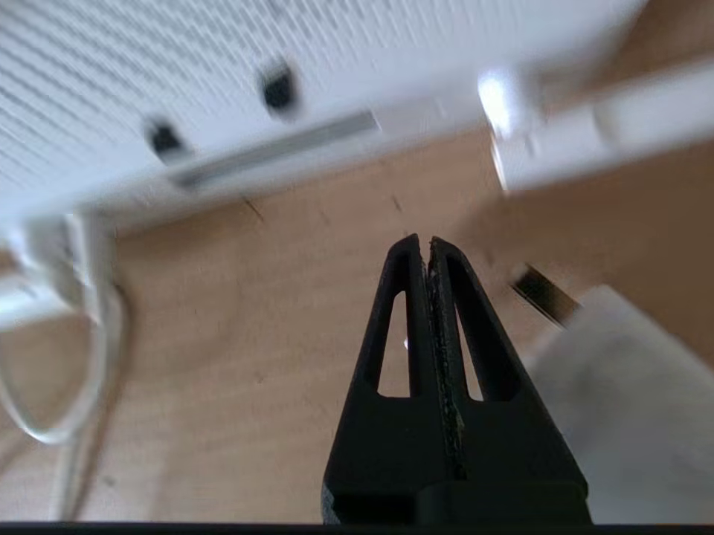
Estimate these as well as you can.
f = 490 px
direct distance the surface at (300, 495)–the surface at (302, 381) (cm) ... 3.9
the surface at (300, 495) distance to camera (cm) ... 16.5
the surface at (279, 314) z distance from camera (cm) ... 17.1
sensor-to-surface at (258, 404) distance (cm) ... 17.2
